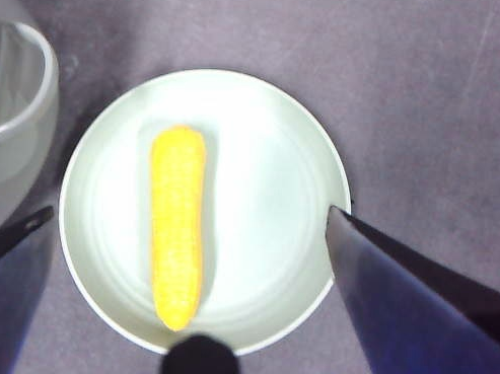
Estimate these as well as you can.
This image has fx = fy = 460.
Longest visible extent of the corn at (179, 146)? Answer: Tip to tip, the corn at (179, 146) measures about 0.134 meters.
